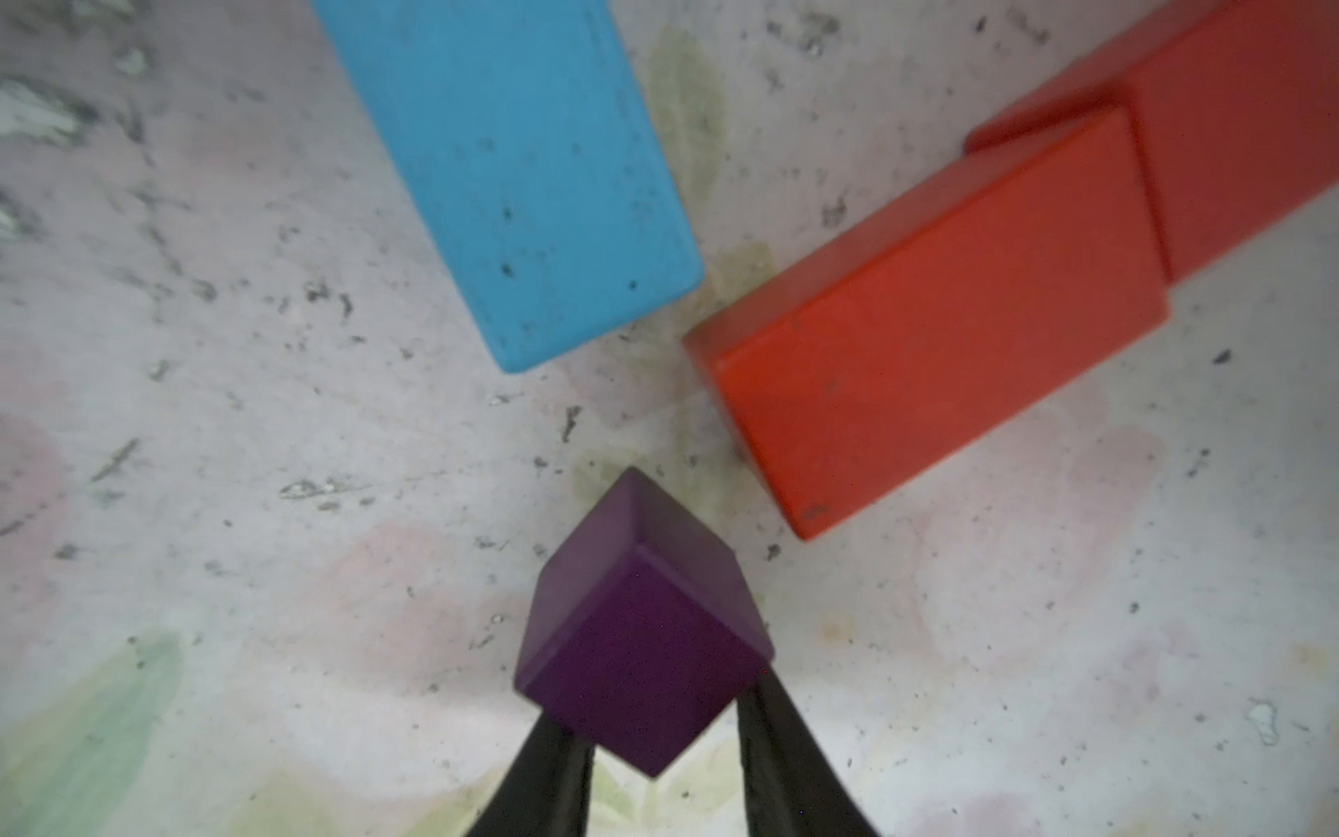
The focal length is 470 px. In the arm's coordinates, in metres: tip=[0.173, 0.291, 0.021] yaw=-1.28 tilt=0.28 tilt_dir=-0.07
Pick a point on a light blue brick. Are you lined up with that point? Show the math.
Light blue brick: pixel (521, 183)
Where the gripper would land: (666, 679)
Error right in the picture ~ -0.020 m
Error up in the picture ~ 0.081 m
Picture right, in the arm's axes = (cos(yaw), sin(yaw)) = (cos(-1.28), sin(-1.28)) = (0.287, -0.958)
Picture up, in the arm's axes = (-sin(yaw), cos(yaw)) = (0.958, 0.287)
Move = error right * picture right + error up * picture up = -0.020 * (0.287, -0.958) + 0.081 * (0.958, 0.287) = (0.072, 0.042) m
Target = tip + move = (0.173, 0.291) + (0.072, 0.042) = (0.245, 0.333) m
Distance to move = sqrt(0.072**2 + 0.042**2) = 0.083 m
Lined up (within 0.02 m)? 0.083 >= 0.02, so no
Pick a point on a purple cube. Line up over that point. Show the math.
Purple cube: pixel (636, 622)
Where the gripper would land: (666, 679)
Error right in the picture ~ -0.007 m
Error up in the picture ~ 0.027 m
Picture right, in the arm's axes = (cos(yaw), sin(yaw)) = (cos(-1.28), sin(-1.28)) = (0.287, -0.958)
Picture up, in the arm's axes = (-sin(yaw), cos(yaw)) = (0.958, 0.287)
Move = error right * picture right + error up * picture up = -0.007 * (0.287, -0.958) + 0.027 * (0.958, 0.287) = (0.024, 0.014) m
Target = tip + move = (0.173, 0.291) + (0.024, 0.014) = (0.197, 0.305) m
Distance to move = sqrt(0.024**2 + 0.014**2) = 0.028 m
Lined up before the move (within 0.02 m)? 0.028 >= 0.02, so no
